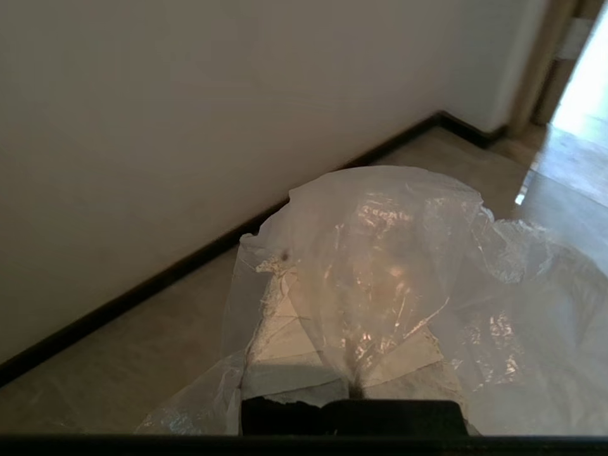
does the camera sit more than 100 centimeters from pixel (90, 288)
[A] Yes
[B] No
B
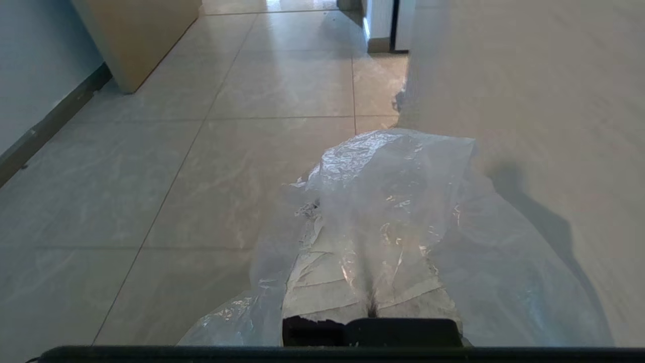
does the camera sit more than 110 centimeters from pixel (250, 18)
[A] Yes
[B] No
A
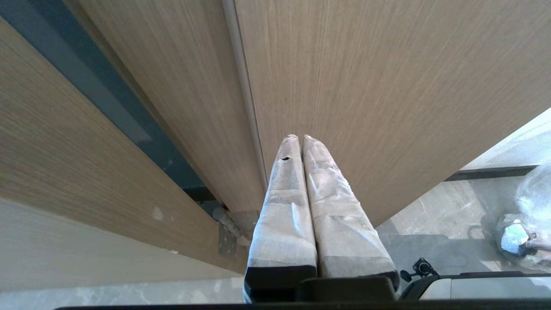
does the camera sit more than 100 centimeters from pixel (401, 258)
[A] Yes
[B] No
B
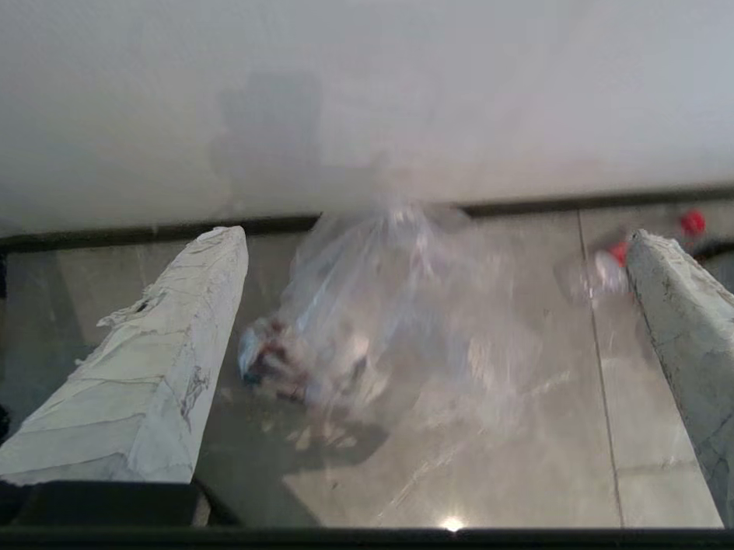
does the camera sit more than 20 centimeters from pixel (274, 127)
[A] No
[B] Yes
B
